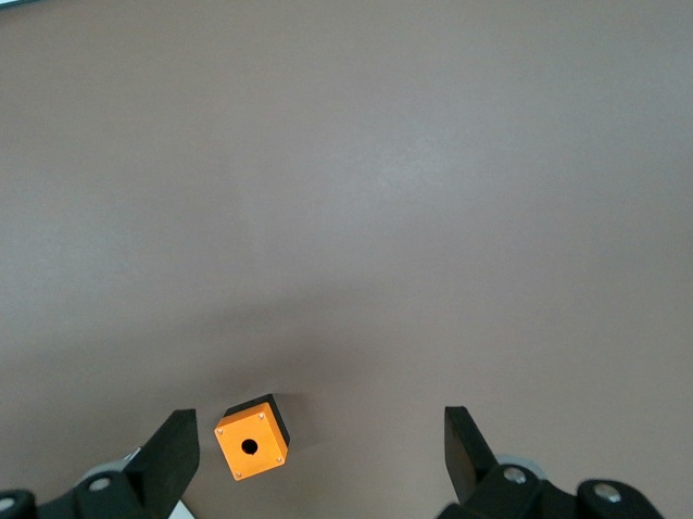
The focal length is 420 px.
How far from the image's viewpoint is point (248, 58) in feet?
1.861

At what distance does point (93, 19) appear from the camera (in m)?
0.563

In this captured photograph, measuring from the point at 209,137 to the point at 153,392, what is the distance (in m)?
0.373

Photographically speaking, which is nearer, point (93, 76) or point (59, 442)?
point (93, 76)

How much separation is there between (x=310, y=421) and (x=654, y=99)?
0.663m

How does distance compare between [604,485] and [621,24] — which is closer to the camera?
[604,485]

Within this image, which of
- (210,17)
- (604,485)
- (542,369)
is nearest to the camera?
(604,485)

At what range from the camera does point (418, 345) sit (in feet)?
1.975

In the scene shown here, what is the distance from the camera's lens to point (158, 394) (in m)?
0.607

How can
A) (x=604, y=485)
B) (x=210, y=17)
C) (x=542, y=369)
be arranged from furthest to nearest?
(x=542, y=369), (x=210, y=17), (x=604, y=485)

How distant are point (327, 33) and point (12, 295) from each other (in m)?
0.574

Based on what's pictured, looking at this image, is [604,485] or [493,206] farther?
[493,206]

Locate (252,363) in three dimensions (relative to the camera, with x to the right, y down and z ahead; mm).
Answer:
(-135, 149, 604)

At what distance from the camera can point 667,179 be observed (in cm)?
58.1

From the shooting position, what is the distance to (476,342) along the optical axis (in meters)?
0.602

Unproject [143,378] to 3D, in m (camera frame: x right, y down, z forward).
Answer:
(-0.293, 0.172, 0.605)

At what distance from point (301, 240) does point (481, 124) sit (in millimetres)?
296

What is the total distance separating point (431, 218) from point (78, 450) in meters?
0.614

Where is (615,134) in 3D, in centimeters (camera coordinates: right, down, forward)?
(37.3, -17.4, 57.6)

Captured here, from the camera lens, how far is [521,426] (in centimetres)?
61.2

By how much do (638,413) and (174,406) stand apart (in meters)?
0.681

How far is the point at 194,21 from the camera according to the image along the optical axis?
56.3 cm

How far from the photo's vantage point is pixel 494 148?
57.8 cm
